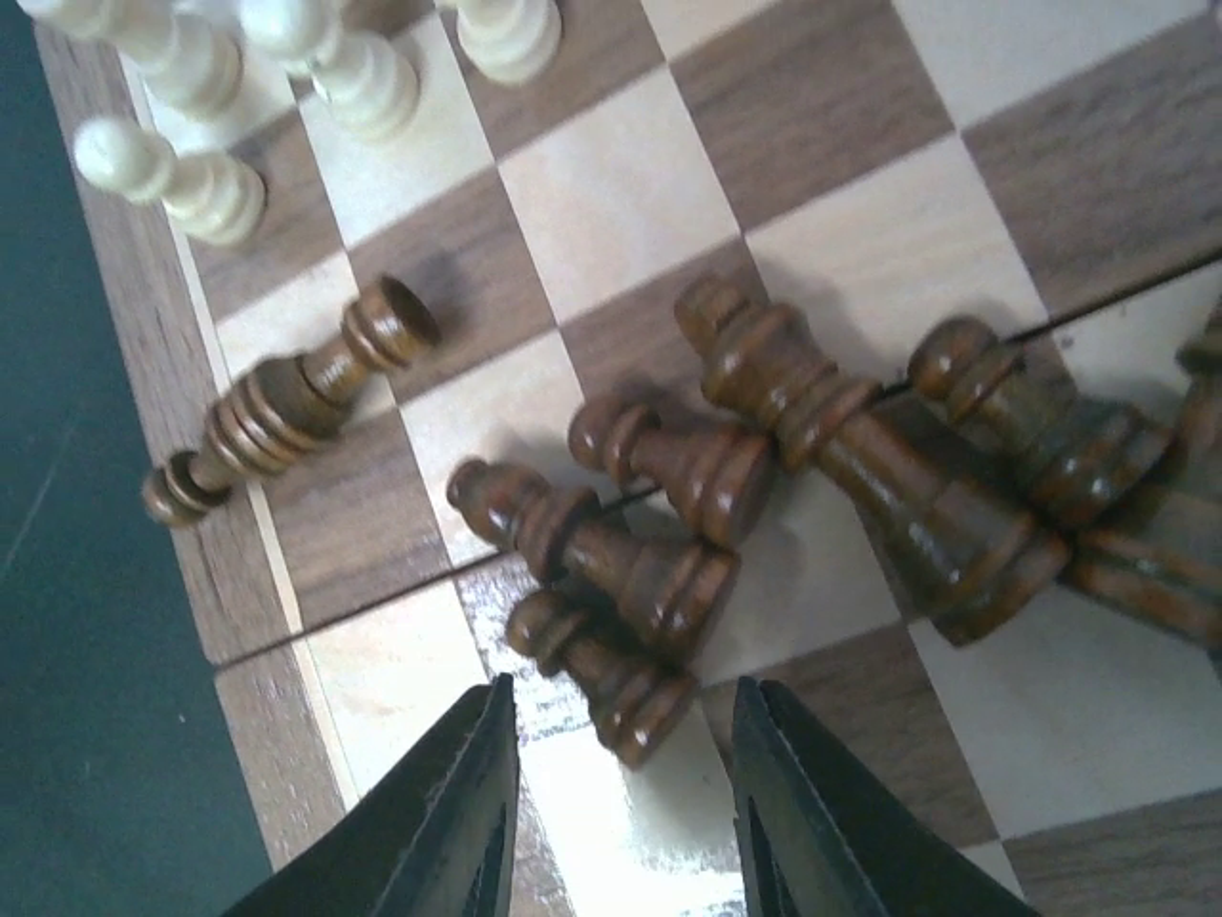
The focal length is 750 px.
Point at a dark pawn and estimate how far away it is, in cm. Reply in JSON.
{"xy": [715, 476], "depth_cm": 9.2}
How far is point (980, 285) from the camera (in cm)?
9.7
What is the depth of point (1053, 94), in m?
0.10
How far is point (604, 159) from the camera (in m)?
0.11
